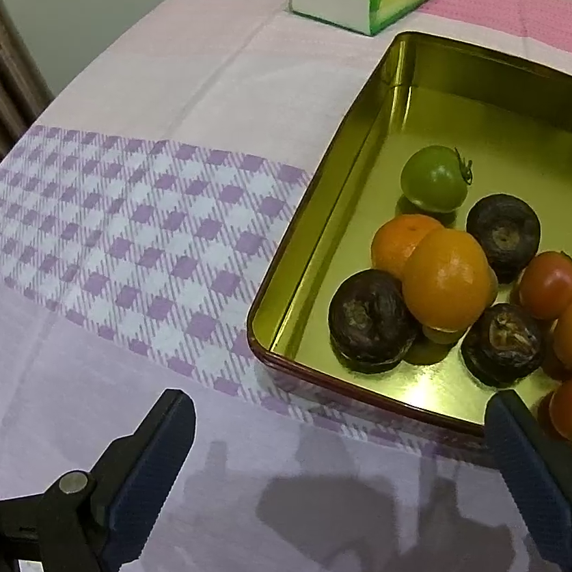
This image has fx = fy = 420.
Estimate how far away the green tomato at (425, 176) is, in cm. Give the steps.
True span ≈ 3.6 cm
Edge pixels: (402, 170), (468, 187)
Span in the image = √((468 − 402)² + (187 − 170)²) = 68 px
Distance from the camera = focal length × true span ÷ span in the image = 420 × 3.6 ÷ 68 = 22.2 cm
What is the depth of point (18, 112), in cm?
80.1
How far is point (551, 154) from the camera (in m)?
0.255
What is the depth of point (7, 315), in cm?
20.8
